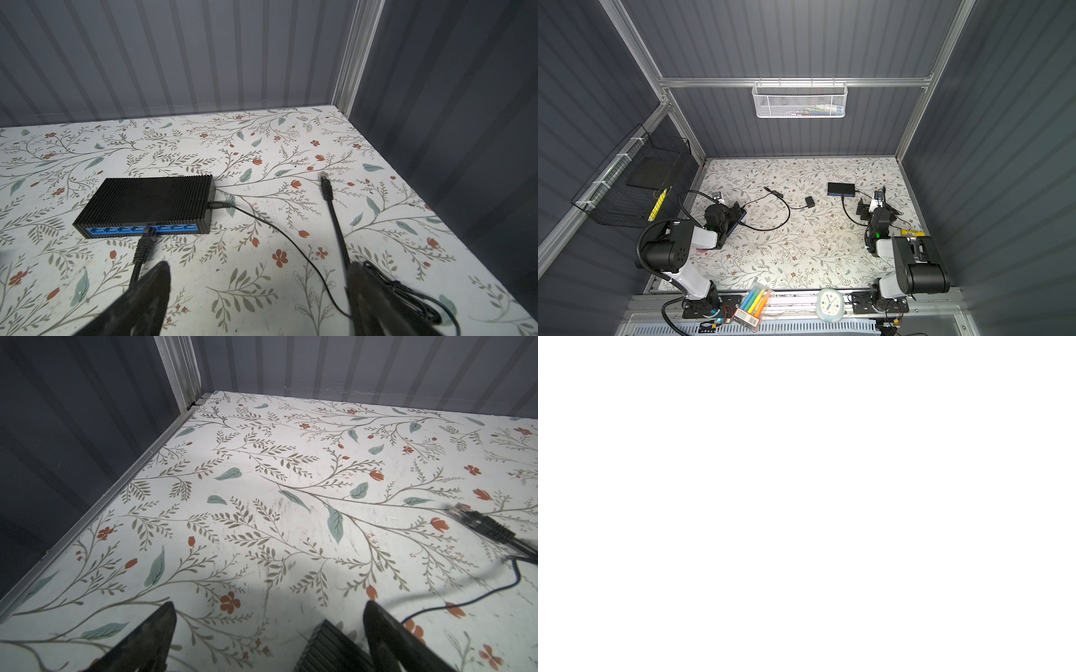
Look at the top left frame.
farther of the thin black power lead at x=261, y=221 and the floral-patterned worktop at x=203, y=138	the floral-patterned worktop
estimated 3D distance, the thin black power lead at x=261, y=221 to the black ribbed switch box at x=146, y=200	5.5 inches
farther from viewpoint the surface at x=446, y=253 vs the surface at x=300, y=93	the surface at x=300, y=93
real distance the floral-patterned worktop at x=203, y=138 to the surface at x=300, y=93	10.6 inches
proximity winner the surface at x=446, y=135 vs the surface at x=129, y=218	the surface at x=129, y=218
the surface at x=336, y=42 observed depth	16.3 inches
